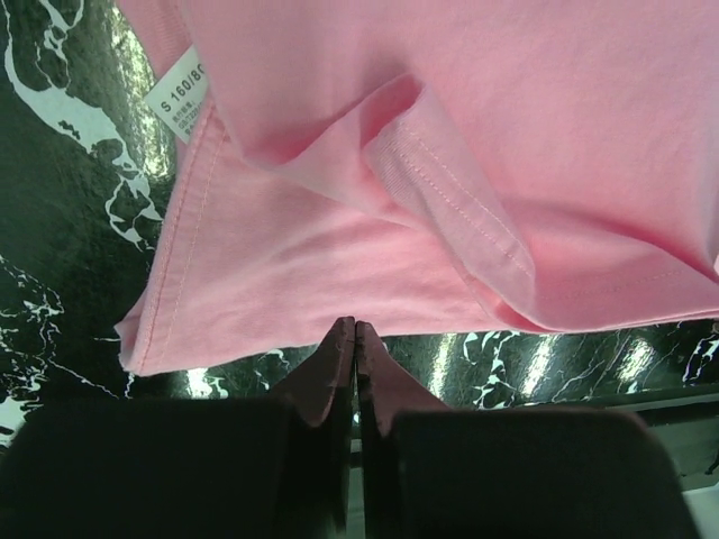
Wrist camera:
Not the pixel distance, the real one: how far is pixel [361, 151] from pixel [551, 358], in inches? 7.4
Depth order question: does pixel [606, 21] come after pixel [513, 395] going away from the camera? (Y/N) N
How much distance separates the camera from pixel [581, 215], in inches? 7.2
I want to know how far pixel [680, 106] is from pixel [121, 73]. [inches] 7.5
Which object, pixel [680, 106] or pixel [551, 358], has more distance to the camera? pixel [551, 358]
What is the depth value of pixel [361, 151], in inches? 5.3
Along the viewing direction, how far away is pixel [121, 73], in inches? 5.2
